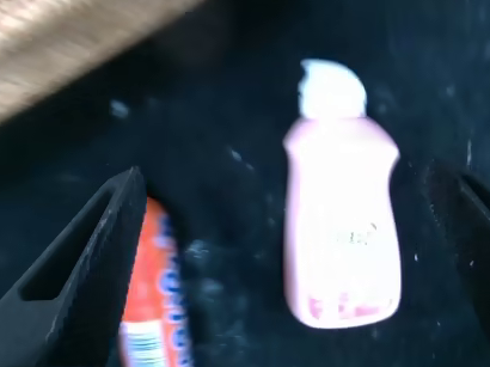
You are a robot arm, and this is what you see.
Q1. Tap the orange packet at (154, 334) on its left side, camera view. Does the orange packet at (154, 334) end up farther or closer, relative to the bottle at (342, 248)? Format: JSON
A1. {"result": "closer"}

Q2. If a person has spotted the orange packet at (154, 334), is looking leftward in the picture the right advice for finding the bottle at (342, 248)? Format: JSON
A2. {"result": "no"}

